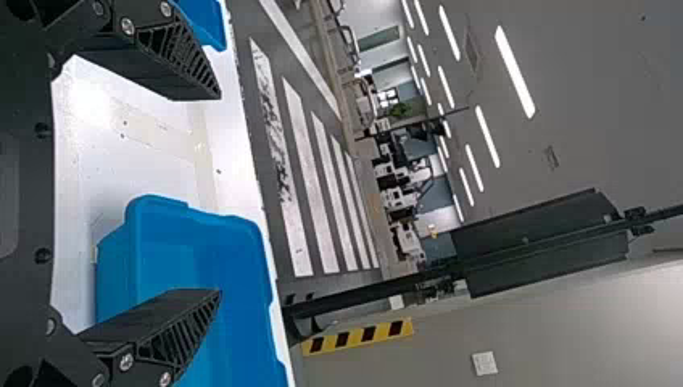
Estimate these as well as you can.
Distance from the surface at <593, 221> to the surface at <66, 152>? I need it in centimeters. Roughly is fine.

Roughly 183 centimeters in a straight line.

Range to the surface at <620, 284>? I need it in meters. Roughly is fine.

Maybe 2.06 meters.

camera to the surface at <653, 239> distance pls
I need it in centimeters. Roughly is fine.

Its depth is about 267 centimeters.

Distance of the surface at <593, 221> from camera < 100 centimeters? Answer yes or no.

no

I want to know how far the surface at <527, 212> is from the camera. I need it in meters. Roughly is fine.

Its depth is about 1.67 meters.

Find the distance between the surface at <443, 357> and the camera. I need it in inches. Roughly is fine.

Estimated at 87 inches.

